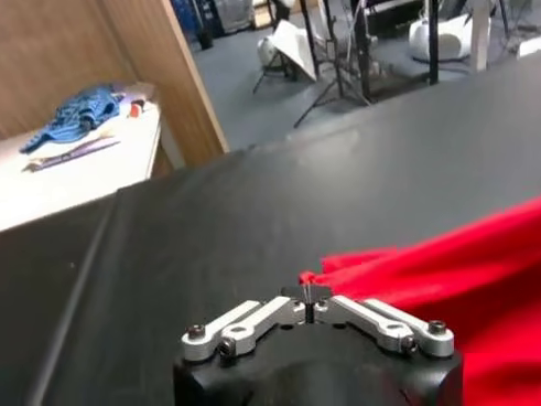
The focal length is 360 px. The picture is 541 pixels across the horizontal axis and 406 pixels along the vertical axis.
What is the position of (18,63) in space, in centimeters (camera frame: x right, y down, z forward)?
(-76.5, -42.3, 114.0)

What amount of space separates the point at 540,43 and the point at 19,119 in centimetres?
240.6

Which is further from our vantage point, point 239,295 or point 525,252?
point 239,295

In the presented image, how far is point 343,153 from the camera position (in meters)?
0.506

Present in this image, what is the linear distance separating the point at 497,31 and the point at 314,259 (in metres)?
3.324

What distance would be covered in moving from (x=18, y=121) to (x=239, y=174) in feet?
3.436

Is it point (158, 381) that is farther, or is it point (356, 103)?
point (356, 103)

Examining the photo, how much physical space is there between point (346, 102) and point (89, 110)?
204.5 centimetres

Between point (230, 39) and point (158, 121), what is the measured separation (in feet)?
16.338

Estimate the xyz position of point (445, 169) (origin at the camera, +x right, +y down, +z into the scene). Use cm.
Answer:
(20.8, -4.0, 41.7)

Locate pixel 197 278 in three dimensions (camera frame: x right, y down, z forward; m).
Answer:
(-0.077, 0.080, 0.391)

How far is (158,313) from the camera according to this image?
0.367 meters

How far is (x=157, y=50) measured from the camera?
100.1 cm

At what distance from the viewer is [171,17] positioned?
2.778 ft

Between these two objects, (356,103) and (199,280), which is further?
(356,103)

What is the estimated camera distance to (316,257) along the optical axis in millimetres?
366

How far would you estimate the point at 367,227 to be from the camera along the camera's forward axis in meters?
0.379

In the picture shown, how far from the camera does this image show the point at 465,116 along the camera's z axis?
496 millimetres

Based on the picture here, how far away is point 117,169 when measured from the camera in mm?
708

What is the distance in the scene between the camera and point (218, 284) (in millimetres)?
376

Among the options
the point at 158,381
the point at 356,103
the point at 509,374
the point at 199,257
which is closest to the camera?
the point at 509,374

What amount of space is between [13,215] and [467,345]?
73.6cm

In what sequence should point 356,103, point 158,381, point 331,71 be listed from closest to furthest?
1. point 158,381
2. point 356,103
3. point 331,71
